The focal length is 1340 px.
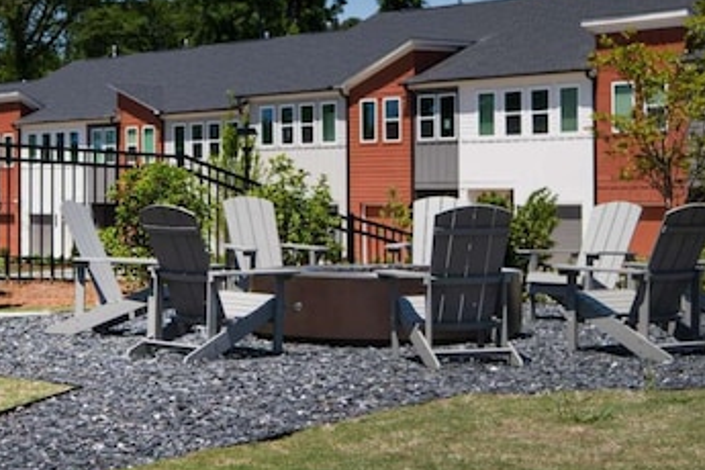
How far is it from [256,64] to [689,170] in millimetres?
22469

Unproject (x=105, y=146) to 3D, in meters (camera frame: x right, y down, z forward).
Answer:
(-8.92, -3.20, 47.62)

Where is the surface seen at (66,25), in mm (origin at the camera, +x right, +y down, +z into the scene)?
(-13869, -10169, 63669)

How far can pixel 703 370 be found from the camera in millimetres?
10182

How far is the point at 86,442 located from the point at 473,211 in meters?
3.93

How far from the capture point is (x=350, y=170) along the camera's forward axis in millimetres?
40856

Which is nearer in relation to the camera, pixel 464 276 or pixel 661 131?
pixel 464 276

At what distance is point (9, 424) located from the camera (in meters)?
7.74

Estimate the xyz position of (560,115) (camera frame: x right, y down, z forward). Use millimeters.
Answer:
(5404, -3121, 35263)

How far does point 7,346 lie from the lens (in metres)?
11.0

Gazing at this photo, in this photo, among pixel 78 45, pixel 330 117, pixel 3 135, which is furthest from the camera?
pixel 78 45

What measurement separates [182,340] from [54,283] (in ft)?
22.5

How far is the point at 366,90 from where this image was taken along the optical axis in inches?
1583

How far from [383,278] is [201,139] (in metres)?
33.7

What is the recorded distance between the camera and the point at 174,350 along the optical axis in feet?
35.6

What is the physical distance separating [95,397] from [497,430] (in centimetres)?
261

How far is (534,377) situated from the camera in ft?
32.3

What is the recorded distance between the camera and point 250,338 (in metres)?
12.0

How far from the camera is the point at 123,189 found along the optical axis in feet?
61.6

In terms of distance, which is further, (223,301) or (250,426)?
(223,301)

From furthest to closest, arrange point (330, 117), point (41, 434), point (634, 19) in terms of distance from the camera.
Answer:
1. point (330, 117)
2. point (634, 19)
3. point (41, 434)

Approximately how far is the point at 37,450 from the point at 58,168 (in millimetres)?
43805

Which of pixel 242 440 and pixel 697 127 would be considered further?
pixel 697 127
